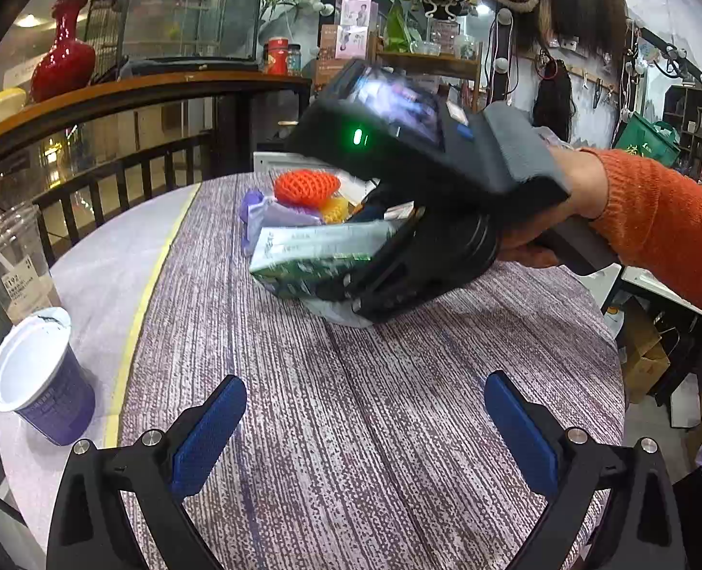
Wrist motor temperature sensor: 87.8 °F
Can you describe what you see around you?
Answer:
I see a round table with a striped grey-brown cover, where a person is using a black handheld gripper to hold a green and white packet. Some colourful items sit behind the packet, and there are cups at the left side of the table. The background is a cluttered room with shelves, a red vase and things hanging on the wall.
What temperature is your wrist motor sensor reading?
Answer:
My wrist motor temperature sensor reads 87.8 °F.
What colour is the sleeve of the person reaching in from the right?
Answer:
The sleeve is orange.
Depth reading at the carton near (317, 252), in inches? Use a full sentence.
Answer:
The camera is separated from the carton near (317, 252) by 7.9 inches.
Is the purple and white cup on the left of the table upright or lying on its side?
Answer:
Upright, tilted by the view
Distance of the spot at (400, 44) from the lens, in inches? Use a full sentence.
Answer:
As far as I can tell, the spot at (400, 44) is 27.3 inches from the camera.
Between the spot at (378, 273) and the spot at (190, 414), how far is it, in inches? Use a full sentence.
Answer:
The distance from the spot at (190, 414) to the spot at (378, 273) is 4.4 inches.
